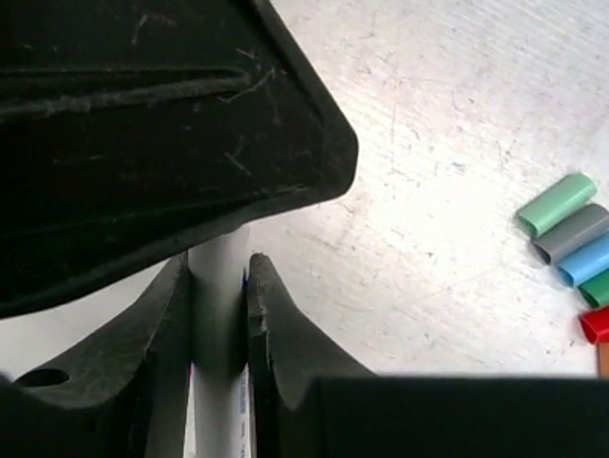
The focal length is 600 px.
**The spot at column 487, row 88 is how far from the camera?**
about 10.2 in

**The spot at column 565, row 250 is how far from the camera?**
about 10.0 in

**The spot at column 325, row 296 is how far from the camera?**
about 10.3 in

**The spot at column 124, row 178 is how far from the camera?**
about 3.2 in

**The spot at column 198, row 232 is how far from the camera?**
about 3.6 in

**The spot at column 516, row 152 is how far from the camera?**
about 10.3 in

